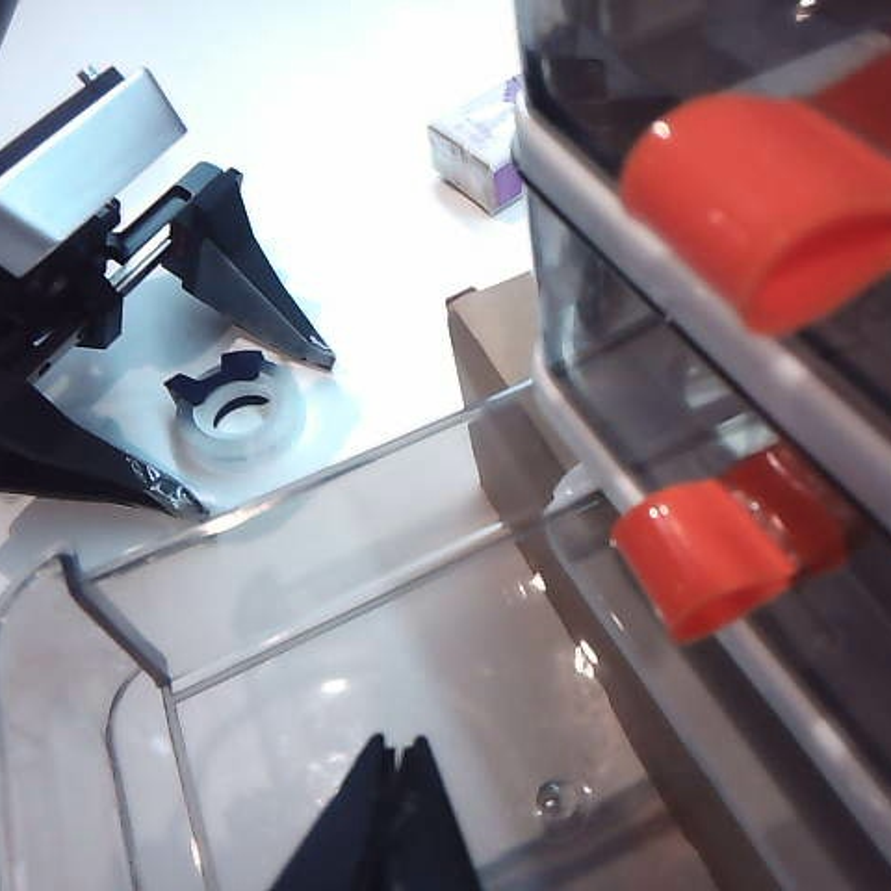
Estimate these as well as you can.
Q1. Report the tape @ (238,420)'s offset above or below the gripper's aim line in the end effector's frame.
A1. down 9.1 cm

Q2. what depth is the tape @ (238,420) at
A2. roughly 34.5 cm

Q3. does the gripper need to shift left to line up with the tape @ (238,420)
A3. yes

